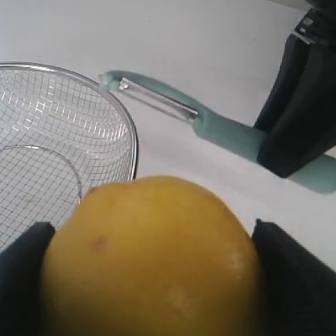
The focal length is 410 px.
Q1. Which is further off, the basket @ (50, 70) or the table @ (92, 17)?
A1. the table

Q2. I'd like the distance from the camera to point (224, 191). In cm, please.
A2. 37.0 cm

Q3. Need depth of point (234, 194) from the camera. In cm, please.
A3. 36.8 cm

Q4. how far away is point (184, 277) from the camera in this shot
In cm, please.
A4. 8.8 cm

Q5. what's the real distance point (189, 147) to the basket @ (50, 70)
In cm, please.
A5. 14.8 cm

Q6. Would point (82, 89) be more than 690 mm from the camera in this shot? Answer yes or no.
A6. no

